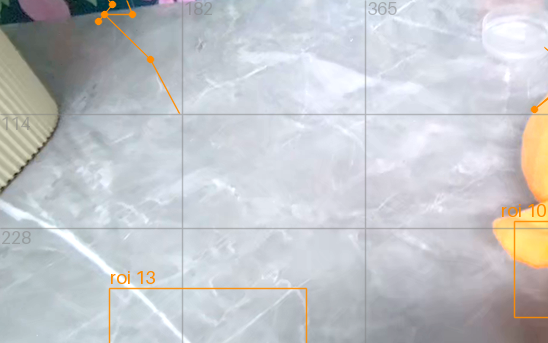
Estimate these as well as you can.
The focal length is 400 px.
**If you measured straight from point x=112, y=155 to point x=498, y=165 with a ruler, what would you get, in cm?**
The distance from point x=112, y=155 to point x=498, y=165 is 25.8 centimeters.

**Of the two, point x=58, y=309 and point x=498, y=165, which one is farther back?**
Of point x=58, y=309 and point x=498, y=165, the more remote from the camera is point x=58, y=309.

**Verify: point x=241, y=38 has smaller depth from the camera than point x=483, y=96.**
no

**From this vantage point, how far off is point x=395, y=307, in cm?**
Relative to the camera, point x=395, y=307 sits at a depth of 18.4 centimeters.

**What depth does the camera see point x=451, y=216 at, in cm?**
In this image, the depth of point x=451, y=216 is roughly 20.2 centimeters.

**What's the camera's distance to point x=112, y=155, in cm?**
The camera sees point x=112, y=155 at a depth of 32.0 centimeters.

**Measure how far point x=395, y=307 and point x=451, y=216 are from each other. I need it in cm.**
The 3D distance between point x=395, y=307 and point x=451, y=216 comes to 5.6 centimeters.

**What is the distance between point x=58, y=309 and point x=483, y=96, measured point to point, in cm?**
Measured point to point, point x=58, y=309 and point x=483, y=96 are 27.1 centimeters apart.

